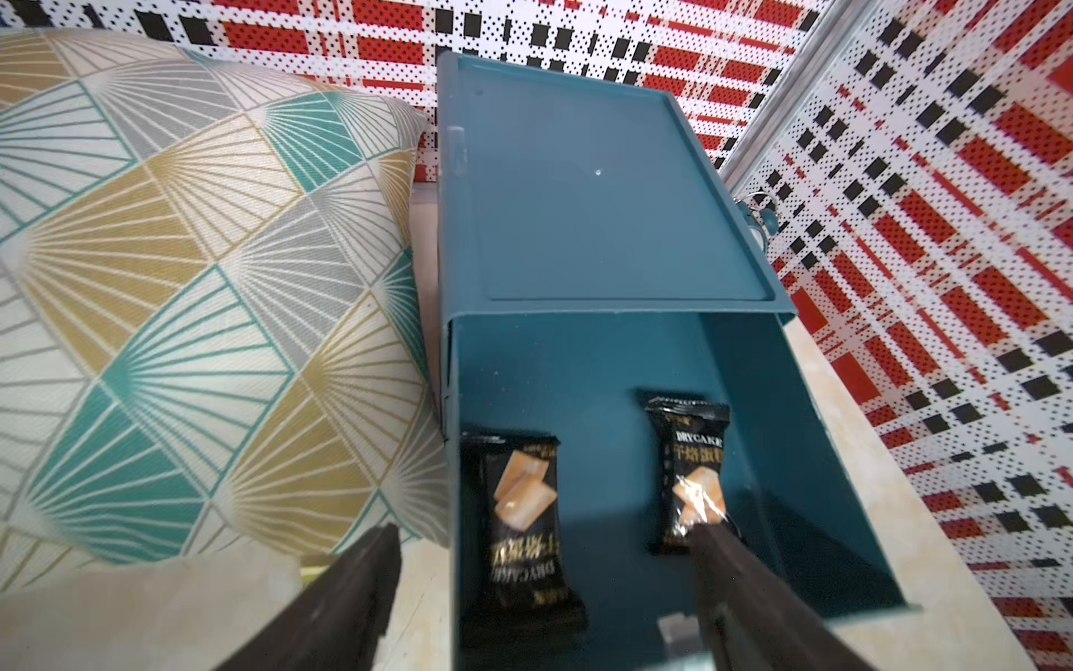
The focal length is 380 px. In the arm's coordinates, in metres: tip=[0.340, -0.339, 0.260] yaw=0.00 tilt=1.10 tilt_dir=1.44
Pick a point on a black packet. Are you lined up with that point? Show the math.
Black packet: at (527, 604)
Where the gripper would land if lowered vertically: (497, 572)
Offset right in the image: about 0.013 m
Offset up in the image: about -0.010 m
Image right, in the arm's axes = (cos(yaw), sin(yaw)) = (cos(0.00), sin(0.00)) = (1.000, 0.000)
Image up, in the arm's axes = (-sin(yaw), cos(yaw)) = (0.000, 1.000)
Move = offset right * image right + offset up * image up = 0.013 * (1.000, 0.000) + (-0.010) * (0.000, 1.000) = (0.013, -0.010) m
Target = tip + move = (0.340, -0.339) + (0.013, -0.010) = (0.353, -0.349) m
Distance to move = sqrt(0.013^2 + (-0.010)^2) = 0.016 m
Lined up (within 0.02 m)? 0.016 < 0.02, so yes
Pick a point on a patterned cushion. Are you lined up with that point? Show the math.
Patterned cushion: at (218, 409)
Where the gripper would land if lowered vertically: (497, 572)
Offset right in the image: about -0.146 m
Offset up in the image: about 0.070 m
Image right, in the arm's axes = (cos(yaw), sin(yaw)) = (cos(0.00), sin(0.00)) = (1.000, 0.000)
Image up, in the arm's axes = (-sin(yaw), cos(yaw)) = (0.000, 1.000)
Move = offset right * image right + offset up * image up = -0.146 * (1.000, 0.000) + 0.070 * (0.000, 1.000) = (-0.146, 0.070) m
Target = tip + move = (0.340, -0.339) + (-0.146, 0.070) = (0.194, -0.269) m
Distance to move = sqrt((-0.146)^2 + 0.070^2) = 0.162 m
Lined up (within 0.02 m)? 0.162 >= 0.02, so no
